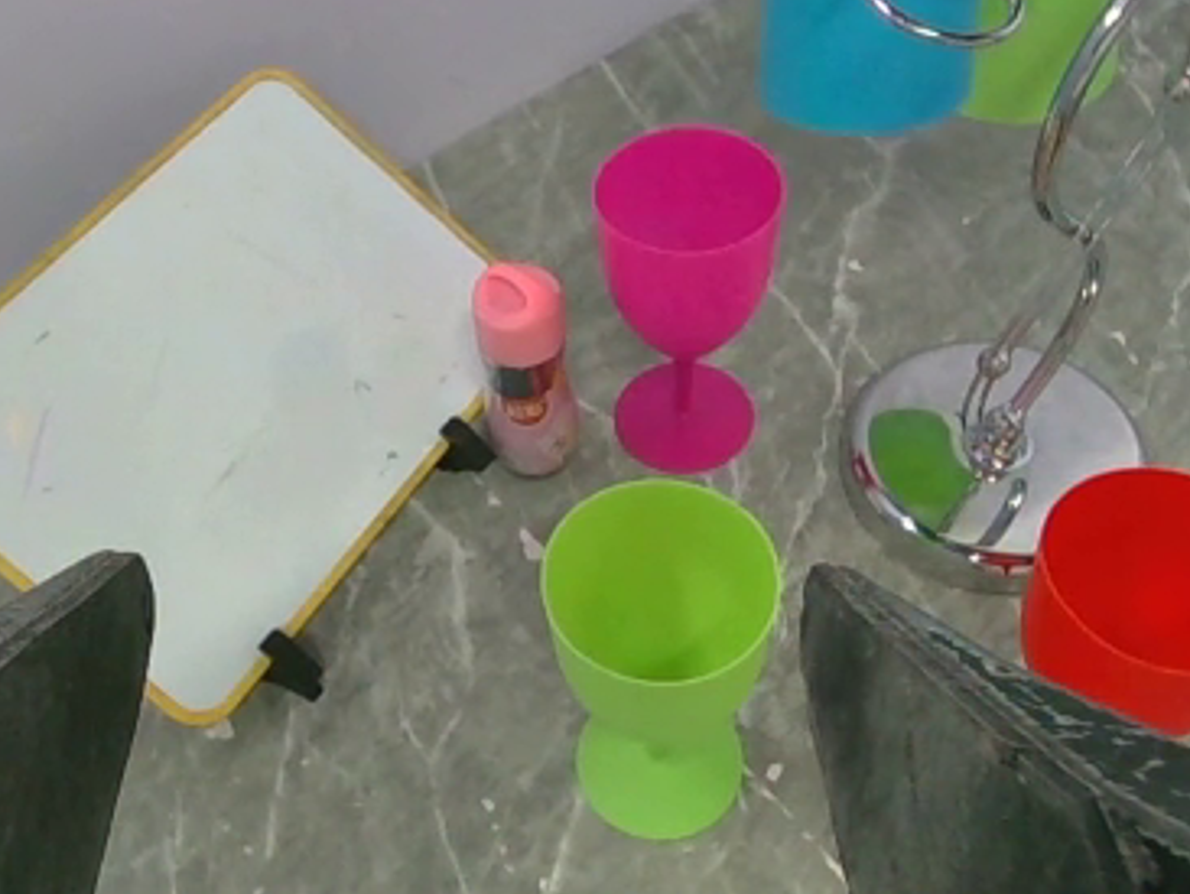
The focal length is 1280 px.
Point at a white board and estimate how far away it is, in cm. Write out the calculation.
Pixel: (216, 388)
Edges: (55, 248), (382, 522)
Apparent size = sqrt((382 - 55)^2 + (522 - 248)^2) = 427 px
True size ≈ 20.8 cm
Depth = focal length * true size / apparent size = 1280 * 20.8 / 427 = 62.4 cm
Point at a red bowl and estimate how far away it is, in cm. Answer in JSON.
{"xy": [1172, 586], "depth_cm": 47.7}
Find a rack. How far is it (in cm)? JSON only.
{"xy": [1032, 420], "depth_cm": 63.9}
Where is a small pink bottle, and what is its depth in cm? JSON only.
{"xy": [521, 310], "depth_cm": 58.1}
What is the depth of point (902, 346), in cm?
70.4
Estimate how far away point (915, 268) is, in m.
0.74
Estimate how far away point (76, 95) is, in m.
0.67
